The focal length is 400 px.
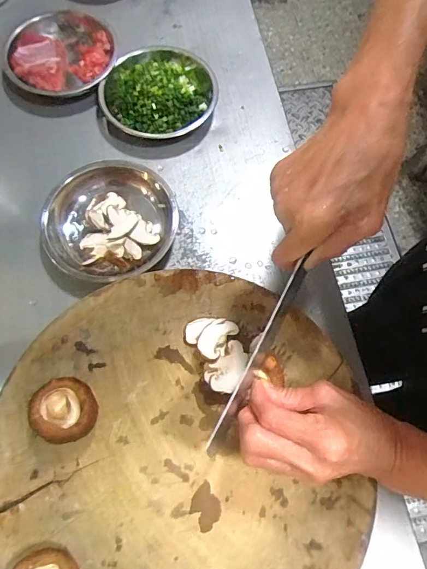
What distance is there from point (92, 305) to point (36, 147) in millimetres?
252

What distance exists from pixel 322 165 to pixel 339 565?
32.5 centimetres

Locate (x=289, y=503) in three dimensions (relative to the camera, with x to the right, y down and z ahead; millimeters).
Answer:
(66, 191, 353)

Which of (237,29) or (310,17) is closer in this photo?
(237,29)

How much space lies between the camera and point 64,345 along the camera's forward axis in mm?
391

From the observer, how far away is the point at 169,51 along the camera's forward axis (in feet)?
1.82

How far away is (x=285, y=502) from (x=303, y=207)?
254 mm

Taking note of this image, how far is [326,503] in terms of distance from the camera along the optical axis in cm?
35.3

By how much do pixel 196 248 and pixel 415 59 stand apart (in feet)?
0.91

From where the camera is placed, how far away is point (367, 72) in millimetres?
277

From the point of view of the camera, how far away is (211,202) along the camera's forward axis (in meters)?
0.50

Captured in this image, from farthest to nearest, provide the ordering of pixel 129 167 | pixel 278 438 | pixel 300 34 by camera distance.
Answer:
pixel 300 34 > pixel 129 167 > pixel 278 438

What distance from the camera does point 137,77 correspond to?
0.52 m

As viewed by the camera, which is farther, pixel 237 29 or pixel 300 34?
pixel 300 34

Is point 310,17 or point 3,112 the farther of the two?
point 310,17

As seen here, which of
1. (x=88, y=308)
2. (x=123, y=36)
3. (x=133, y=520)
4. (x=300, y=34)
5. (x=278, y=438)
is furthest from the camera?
(x=300, y=34)

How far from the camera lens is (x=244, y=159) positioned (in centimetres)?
52.2

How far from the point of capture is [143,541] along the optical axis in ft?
1.11

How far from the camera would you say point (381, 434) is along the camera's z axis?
32.0 cm

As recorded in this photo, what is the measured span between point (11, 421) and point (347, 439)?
0.29m

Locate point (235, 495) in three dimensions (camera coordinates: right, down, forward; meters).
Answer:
(0.019, 0.185, 0.355)

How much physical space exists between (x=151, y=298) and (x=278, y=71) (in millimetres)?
1486

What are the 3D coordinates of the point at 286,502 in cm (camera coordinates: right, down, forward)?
(6.4, 19.0, 35.3)
